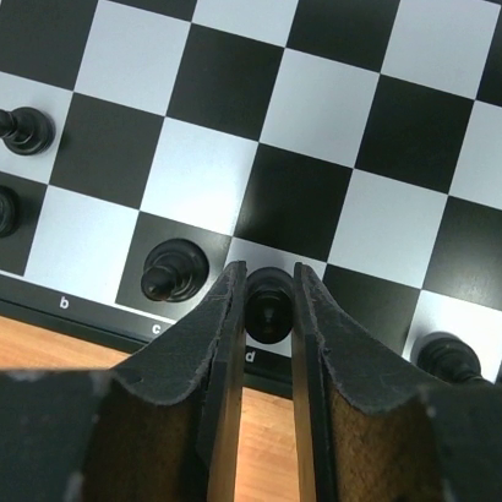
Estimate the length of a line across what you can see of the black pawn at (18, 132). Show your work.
True span ~ 1.4 cm
Edges: (18, 108), (18, 153)
Span in the image = 153 - 108 = 45 px
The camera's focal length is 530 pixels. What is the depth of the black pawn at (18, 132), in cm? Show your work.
Distance from the camera = focal length * true span / span in the image = 530 * 1.4 / 45 = 16.5 cm
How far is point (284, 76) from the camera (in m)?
0.17
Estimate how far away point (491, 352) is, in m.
0.17
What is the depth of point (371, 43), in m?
0.17
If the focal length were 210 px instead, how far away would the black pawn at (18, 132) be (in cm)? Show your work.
Distance from the camera = focal length * true span / span in the image = 210 * 1.4 / 45 = 6.5 cm
